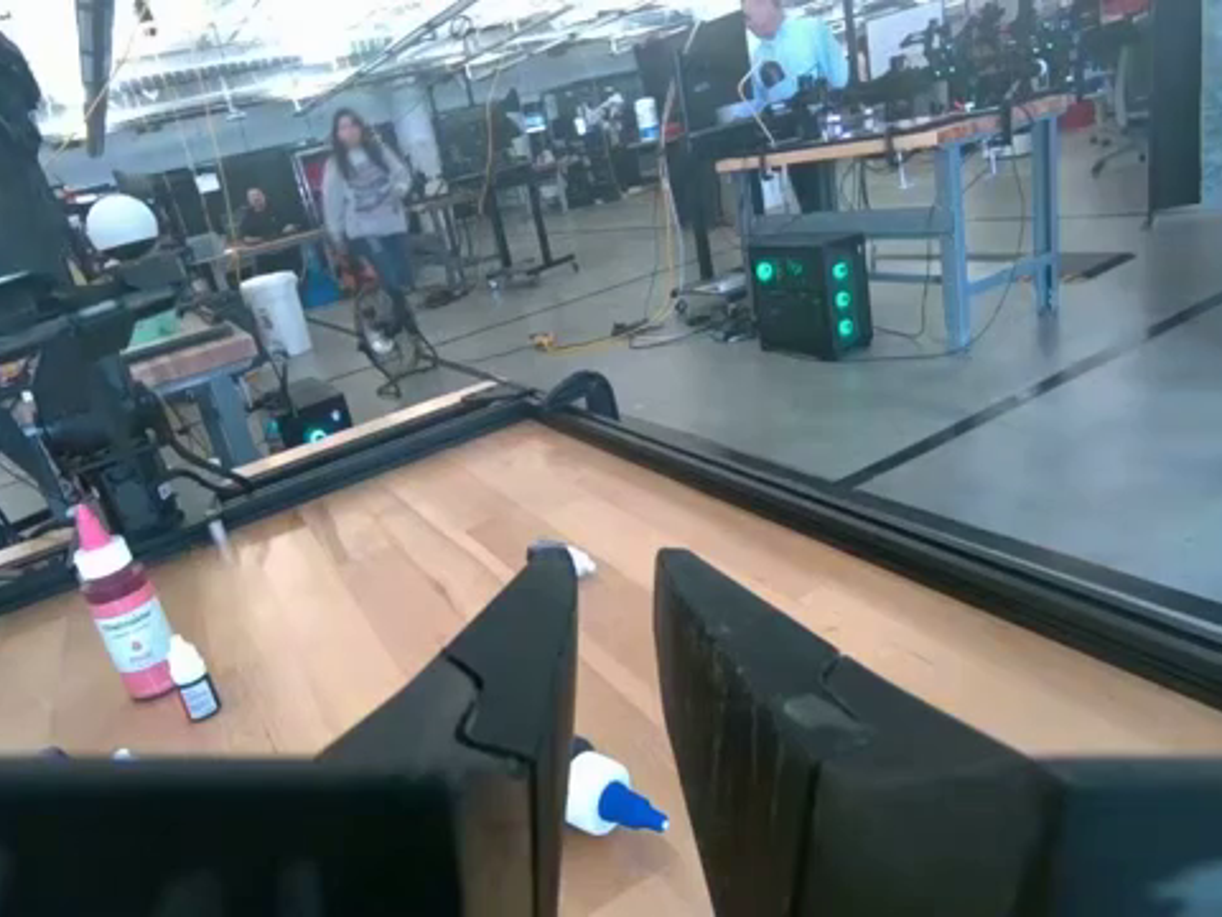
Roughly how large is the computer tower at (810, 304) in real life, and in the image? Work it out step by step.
Physical size ≈ 49.1 cm
Edges: (804, 234), (815, 356)
Size in the image = √((815 − 804)² + (356 − 234)²) = 122 px
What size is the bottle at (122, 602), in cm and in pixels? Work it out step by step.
Physical size ≈ 11.9 cm
Edges: (80, 504), (161, 691)
Size in the image = √((161 − 80)² + (691 − 504)²) = 204 px
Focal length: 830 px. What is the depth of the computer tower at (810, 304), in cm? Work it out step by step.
Distance = focal length × physical size / size in the image = 830 × 49.1 / 122 = 334.0 cm
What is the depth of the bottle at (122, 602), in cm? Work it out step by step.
Distance = focal length × physical size / size in the image = 830 × 11.9 / 204 = 48.4 cm
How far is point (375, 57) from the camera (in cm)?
414.6
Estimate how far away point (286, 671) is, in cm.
48.2
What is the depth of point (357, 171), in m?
4.28
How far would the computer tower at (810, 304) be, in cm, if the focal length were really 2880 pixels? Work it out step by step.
Distance = focal length × physical size / size in the image = 2880 × 49.1 / 122 = 1159.1 cm
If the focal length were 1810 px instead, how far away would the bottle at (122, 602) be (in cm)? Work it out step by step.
Distance = focal length × physical size / size in the image = 1810 × 11.9 / 204 = 105.6 cm
